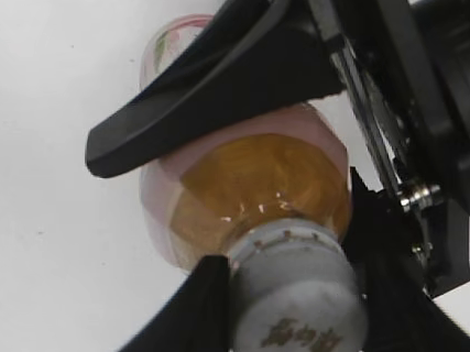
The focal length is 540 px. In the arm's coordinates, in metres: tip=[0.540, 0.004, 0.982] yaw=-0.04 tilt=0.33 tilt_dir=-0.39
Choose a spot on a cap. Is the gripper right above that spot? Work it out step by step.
Cap: pixel (293, 322)
Going straight down, the gripper lands at: (300, 299)
Error right in the picture ≈ -0.008 m
Error up in the picture ≈ 0.015 m, ignoring height (the point only appears below the landing spot because of the viewpoint)
Picture right, in the arm's axes = (cos(yaw), sin(yaw)) = (cos(-0.04), sin(-0.04)) = (0.999, -0.040)
Picture up, in the arm's axes = (-sin(yaw), cos(yaw)) = (0.040, 0.999)
Move = error right × picture right + error up × picture up = -0.008 × (0.999, -0.040) + 0.015 × (0.040, 0.999) = (-0.007, 0.015) m
Goal = tip + move = (0.540, 0.004) + (-0.007, 0.015) = (0.533, 0.019) m
Distance to move = √((-0.007)² + 0.015²) = 0.017 m
Lined up (within 0.02 m)? 0.017 < 0.02, so yes
